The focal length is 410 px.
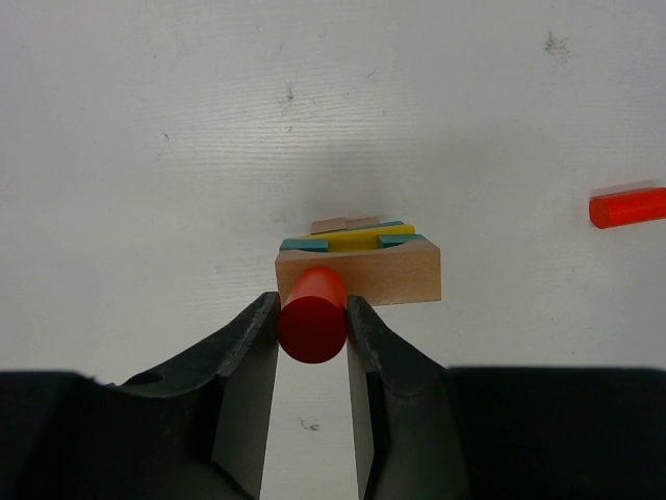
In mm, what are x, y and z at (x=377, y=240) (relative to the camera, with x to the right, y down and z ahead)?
(26, -9, 222)

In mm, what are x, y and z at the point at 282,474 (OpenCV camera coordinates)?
(-42, 199, 369)

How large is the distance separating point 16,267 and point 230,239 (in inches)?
6.82

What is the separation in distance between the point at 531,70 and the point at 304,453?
0.361 meters

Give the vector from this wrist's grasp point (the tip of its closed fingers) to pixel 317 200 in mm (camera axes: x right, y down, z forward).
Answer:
(-3, -59, 161)

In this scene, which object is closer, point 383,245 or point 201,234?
point 383,245

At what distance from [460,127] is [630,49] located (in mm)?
130

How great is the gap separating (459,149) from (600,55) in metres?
0.118

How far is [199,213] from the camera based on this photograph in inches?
12.26

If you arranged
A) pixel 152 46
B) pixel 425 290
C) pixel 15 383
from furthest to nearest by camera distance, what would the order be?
pixel 152 46
pixel 425 290
pixel 15 383

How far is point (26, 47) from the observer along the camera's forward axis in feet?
0.925

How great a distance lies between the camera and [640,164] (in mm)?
307

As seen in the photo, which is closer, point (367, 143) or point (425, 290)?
point (425, 290)

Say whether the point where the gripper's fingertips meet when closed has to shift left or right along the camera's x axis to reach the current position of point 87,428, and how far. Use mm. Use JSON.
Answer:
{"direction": "left", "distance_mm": 16}

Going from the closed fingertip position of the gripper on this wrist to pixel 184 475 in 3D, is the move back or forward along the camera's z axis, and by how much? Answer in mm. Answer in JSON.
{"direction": "back", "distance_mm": 90}

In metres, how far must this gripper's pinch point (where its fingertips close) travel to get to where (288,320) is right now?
0.015

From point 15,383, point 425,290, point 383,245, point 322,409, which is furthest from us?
point 322,409

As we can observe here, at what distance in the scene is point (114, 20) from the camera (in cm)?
27.9

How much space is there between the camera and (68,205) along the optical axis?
0.308 meters

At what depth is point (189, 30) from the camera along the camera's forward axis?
0.281 meters

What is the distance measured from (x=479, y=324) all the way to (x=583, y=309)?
3.45 inches

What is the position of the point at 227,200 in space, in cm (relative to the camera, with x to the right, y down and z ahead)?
(-7.7, -4.3, 30.9)

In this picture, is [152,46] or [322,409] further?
[322,409]

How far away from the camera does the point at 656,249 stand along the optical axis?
1.061ft

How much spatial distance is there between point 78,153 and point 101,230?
0.059 metres

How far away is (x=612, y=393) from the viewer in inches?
1.28

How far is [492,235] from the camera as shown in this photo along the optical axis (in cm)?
31.9
